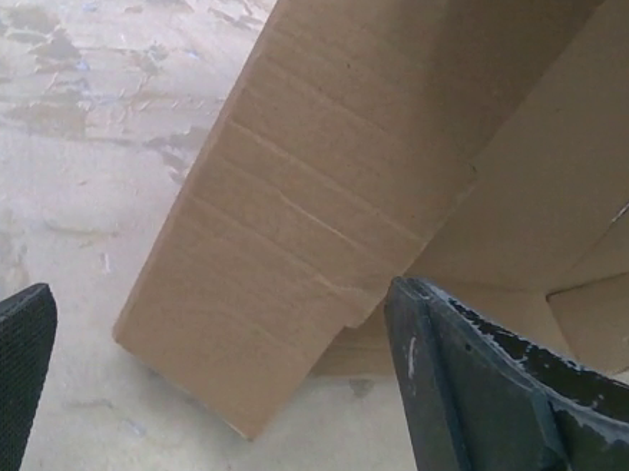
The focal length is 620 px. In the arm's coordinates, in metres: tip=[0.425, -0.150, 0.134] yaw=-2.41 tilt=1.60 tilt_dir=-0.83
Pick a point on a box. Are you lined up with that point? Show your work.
Box: at (542, 112)
Spot straight below the gripper: (118, 458)
Offset right in the image ≈ 0.144 m
Offset up in the image ≈ 0.131 m
Image right, in the arm's axes = (cos(yaw), sin(yaw)) = (cos(-2.41), sin(-2.41)) = (-0.744, -0.668)
Image up, in the arm's axes = (-sin(yaw), cos(yaw)) = (0.668, -0.744)
Move = offset right * image right + offset up * image up = 0.144 * (-0.744, -0.668) + 0.131 * (0.668, -0.744) = (-0.020, -0.194) m
New position = tip + move = (0.425, -0.150) + (-0.020, -0.194) = (0.405, -0.344) m
Distance to move = sqrt((-0.020)^2 + (-0.194)^2) = 0.195 m
Lined up (within 0.02 m)? 0.195 >= 0.02, so no
